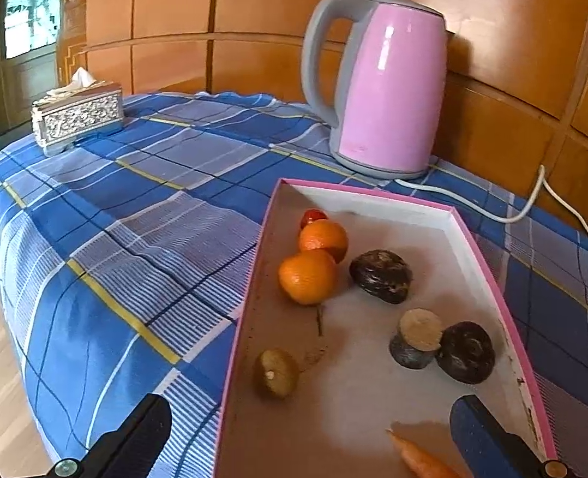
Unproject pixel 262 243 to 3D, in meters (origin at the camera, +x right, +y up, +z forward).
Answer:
(-0.024, -0.003, 0.251)

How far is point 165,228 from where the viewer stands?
0.31m

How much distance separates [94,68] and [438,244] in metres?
1.38

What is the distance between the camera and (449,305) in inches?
9.92

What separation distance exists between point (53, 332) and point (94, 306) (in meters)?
0.06

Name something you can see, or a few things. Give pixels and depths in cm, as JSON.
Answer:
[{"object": "small brownish-green fruit", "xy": [275, 373], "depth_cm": 16.7}, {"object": "dark lumpy fruit", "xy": [379, 276], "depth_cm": 24.0}, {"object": "carrot", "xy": [432, 474], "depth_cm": 12.8}]

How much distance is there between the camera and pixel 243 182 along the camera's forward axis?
1.305 feet

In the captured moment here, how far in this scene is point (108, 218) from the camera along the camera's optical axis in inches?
12.40

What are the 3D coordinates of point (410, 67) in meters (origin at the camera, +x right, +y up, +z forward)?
(0.136, 0.215, 0.355)

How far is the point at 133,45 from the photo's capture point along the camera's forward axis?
34.31 inches

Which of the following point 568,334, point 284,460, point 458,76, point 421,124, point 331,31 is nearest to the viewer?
point 284,460

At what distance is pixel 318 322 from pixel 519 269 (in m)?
0.26

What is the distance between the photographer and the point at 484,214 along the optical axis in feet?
1.32

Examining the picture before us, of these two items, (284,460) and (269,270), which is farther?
(269,270)

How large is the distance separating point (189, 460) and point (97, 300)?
14.3cm

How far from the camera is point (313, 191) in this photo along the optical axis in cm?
34.1

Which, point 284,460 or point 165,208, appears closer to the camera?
point 284,460

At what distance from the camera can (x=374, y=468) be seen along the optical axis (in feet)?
0.47
